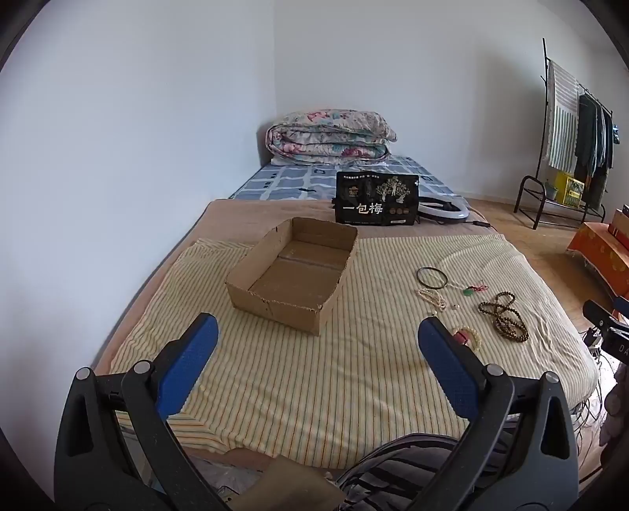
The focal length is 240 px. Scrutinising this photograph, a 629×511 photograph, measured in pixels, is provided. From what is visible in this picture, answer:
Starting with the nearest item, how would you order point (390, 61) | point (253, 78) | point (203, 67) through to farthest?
point (203, 67)
point (253, 78)
point (390, 61)

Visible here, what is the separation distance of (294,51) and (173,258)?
5.517ft

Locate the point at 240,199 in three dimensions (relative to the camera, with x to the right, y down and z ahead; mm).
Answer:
(-266, -168, 815)

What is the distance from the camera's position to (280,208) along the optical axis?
766mm

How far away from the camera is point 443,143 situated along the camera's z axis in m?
1.639

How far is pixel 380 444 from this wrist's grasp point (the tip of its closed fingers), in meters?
0.223

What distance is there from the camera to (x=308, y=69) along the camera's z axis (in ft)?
4.652

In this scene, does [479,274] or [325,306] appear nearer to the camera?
[325,306]

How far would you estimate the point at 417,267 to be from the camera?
49.5 cm

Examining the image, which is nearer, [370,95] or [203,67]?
[203,67]

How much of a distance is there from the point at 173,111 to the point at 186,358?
26.21 inches

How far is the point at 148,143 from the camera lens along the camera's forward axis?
424 millimetres

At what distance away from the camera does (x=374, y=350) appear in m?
0.329

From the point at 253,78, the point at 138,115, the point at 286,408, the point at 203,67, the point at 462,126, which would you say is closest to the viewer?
the point at 286,408

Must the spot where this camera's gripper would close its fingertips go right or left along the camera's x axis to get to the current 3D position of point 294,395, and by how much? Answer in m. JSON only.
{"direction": "left", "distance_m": 0.027}

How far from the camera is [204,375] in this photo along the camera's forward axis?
0.929ft

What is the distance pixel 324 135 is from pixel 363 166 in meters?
0.283

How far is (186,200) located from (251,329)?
0.471 m

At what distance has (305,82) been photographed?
4.833 feet

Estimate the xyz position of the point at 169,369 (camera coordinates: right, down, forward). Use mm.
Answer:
(-51, 43, 66)

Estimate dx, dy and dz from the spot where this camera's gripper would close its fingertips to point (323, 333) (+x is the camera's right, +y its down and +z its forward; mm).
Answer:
(12, 99, 229)

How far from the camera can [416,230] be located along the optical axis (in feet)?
2.113

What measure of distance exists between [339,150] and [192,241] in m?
1.009

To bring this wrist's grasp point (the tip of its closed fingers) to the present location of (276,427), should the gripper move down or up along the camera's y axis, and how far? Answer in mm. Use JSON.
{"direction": "down", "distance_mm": 182}

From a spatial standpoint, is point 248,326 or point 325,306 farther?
point 248,326

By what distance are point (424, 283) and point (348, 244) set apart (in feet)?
0.613

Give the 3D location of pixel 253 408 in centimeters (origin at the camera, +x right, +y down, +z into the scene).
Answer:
(-7.9, 20.3, 25.1)
